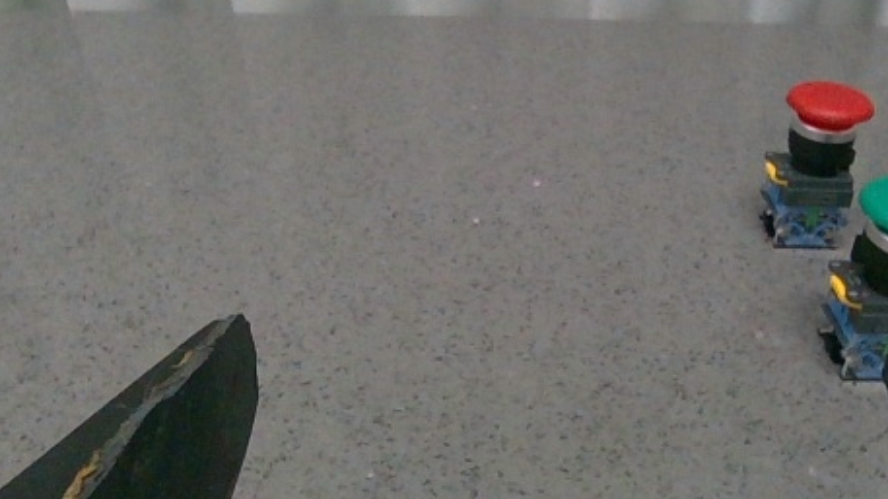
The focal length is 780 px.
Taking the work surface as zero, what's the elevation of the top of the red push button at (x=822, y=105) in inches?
3.0 inches.
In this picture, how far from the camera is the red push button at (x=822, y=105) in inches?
13.8 inches.
